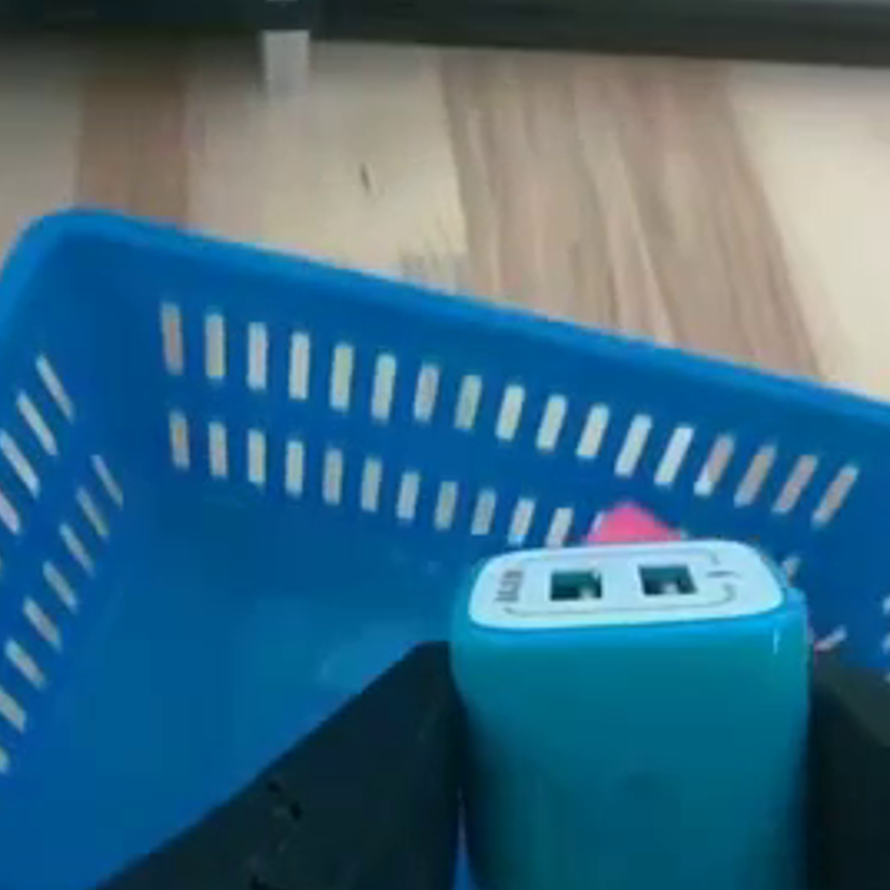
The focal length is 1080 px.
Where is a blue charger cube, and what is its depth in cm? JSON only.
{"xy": [635, 742], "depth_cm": 9.1}
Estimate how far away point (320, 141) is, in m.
0.259
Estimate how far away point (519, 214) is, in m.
0.258
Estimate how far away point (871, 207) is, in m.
0.283
